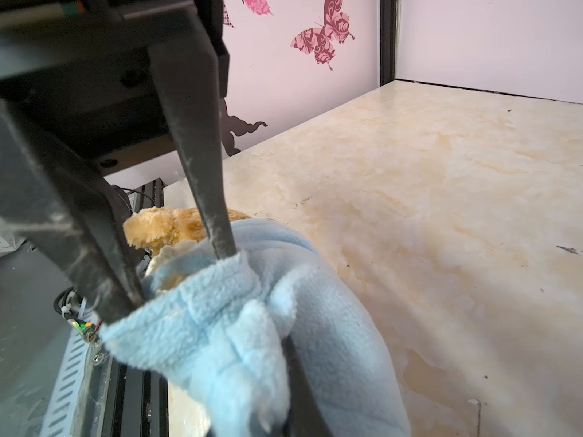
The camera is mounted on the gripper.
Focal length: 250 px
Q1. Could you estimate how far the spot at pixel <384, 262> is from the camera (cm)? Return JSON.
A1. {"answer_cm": 29.9}

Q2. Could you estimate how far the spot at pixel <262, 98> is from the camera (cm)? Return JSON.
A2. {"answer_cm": 64.9}

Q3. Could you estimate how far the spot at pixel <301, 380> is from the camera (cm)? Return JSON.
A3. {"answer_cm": 7.2}

